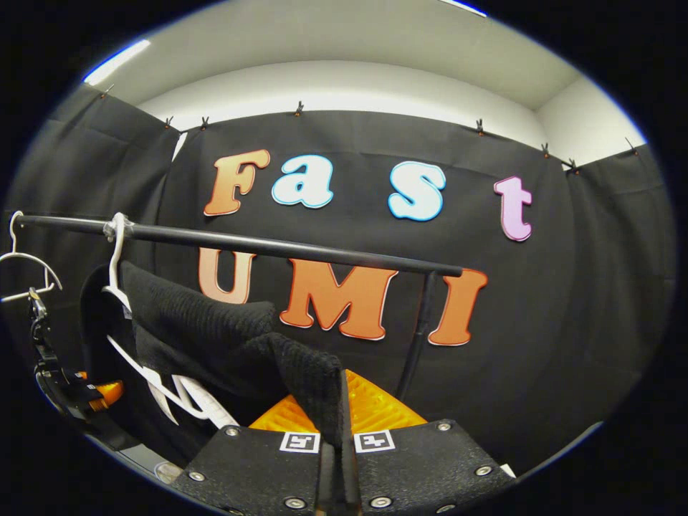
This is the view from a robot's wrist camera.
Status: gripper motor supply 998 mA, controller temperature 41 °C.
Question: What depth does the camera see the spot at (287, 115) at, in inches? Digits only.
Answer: 33.5

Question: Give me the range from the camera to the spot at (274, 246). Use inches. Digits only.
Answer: 8.7

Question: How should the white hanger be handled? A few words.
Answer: Grip gently, avoid bending it.

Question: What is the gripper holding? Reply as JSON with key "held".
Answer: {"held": "black ribbed fabric"}

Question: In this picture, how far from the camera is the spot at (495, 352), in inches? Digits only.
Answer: 25.8

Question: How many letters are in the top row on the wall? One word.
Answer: Four

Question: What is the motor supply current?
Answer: The motor supply current is 998 mA.

